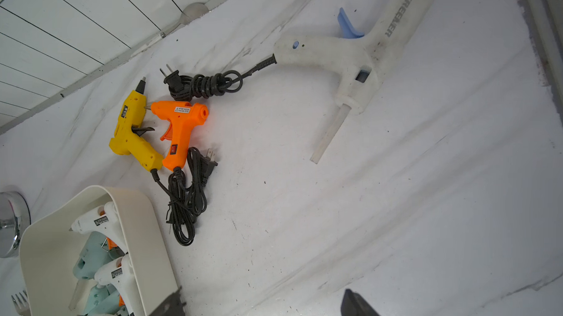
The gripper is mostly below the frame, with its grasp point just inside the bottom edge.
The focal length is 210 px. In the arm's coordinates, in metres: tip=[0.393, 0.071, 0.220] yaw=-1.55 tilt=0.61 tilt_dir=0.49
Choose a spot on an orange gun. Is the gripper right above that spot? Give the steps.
Orange gun: pixel (185, 116)
Spot straight below the gripper: (310, 235)
Gap right in the picture ≈ -0.185 m
Gap up in the picture ≈ 0.165 m
Picture right, in the arm's axes = (cos(yaw), sin(yaw)) = (cos(-1.55), sin(-1.55)) = (0.021, -1.000)
Picture up, in the arm's axes = (-sin(yaw), cos(yaw)) = (1.000, 0.021)
Move = gap right × picture right + gap up × picture up = -0.185 × (0.021, -1.000) + 0.165 × (1.000, 0.021) = (0.161, 0.188) m
Target = tip + move = (0.393, 0.071) + (0.161, 0.188) = (0.554, 0.259) m
Distance to move = √(0.161² + 0.188²) = 0.248 m
Lined up (within 0.02 m)? 0.248 ≥ 0.02, so no
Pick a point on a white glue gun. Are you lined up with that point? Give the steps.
White glue gun: pixel (363, 58)
Spot straight below the gripper: (310, 235)
Gap right in the picture ≈ 0.065 m
Gap up in the picture ≈ 0.196 m
Picture right, in the arm's axes = (cos(yaw), sin(yaw)) = (cos(-1.55), sin(-1.55)) = (0.021, -1.000)
Picture up, in the arm's axes = (-sin(yaw), cos(yaw)) = (1.000, 0.021)
Move = gap right × picture right + gap up × picture up = 0.065 × (0.021, -1.000) + 0.196 × (1.000, 0.021) = (0.197, -0.061) m
Target = tip + move = (0.393, 0.071) + (0.197, -0.061) = (0.590, 0.010) m
Distance to move = √(0.197² + (-0.061)²) = 0.206 m
Lined up (within 0.02 m)? 0.206 ≥ 0.02, so no
